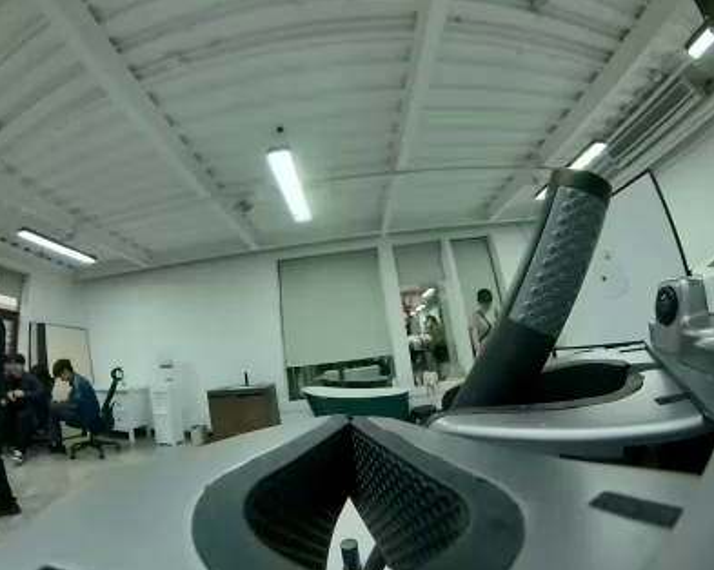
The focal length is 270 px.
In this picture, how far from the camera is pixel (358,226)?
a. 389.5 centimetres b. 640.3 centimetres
a
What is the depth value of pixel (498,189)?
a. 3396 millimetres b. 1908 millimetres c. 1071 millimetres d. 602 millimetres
a
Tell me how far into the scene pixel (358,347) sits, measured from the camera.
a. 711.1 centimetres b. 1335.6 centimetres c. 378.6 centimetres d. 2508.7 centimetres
c
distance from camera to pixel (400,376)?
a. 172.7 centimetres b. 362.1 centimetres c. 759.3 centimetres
b
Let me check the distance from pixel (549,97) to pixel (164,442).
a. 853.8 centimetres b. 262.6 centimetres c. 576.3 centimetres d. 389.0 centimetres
c
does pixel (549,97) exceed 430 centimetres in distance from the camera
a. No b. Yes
a
